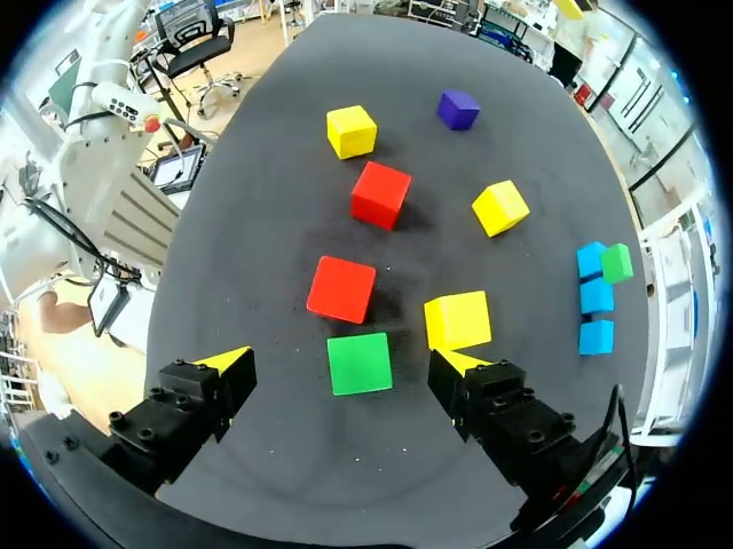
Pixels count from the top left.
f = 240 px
[request] Can you measure the yellow cube at <457, 319> to the loose green cube at <360, 364>? (in millimeters) Leave out the unit.
[reply] 56
[request] i need the depth for the red cube at <341, 289>
(in millimeters) Leave out the unit.
[reply] 121
[request] Depth to the loose green cube at <360, 364>, please. (in millimeters) Leave out the unit.
[reply] 111
[request] Do you know how wide the red cube at <341, 289> is? (in millimeters) Leave out the unit.
[reply] 30
